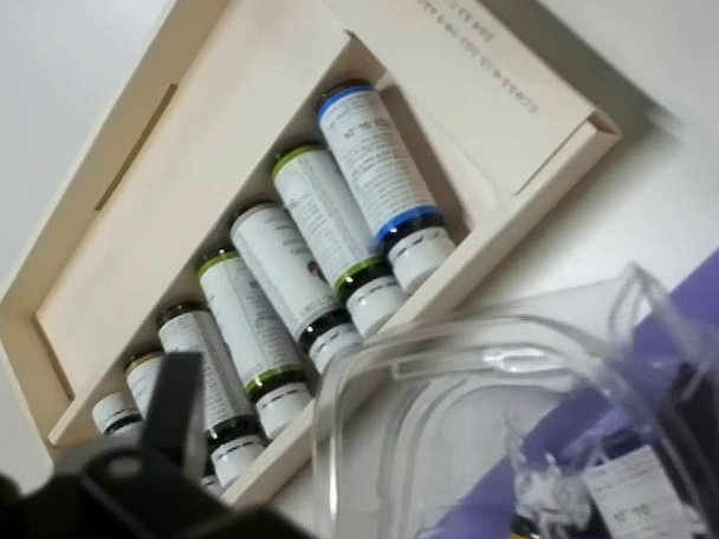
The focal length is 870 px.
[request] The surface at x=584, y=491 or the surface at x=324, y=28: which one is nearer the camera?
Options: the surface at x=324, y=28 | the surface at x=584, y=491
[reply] the surface at x=584, y=491
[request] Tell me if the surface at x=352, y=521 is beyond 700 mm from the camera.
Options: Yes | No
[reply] No
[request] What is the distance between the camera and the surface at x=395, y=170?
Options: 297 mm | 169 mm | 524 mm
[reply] 297 mm
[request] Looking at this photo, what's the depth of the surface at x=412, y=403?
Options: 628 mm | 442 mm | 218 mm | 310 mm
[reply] 310 mm
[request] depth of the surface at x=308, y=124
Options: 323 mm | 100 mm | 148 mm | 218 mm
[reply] 323 mm
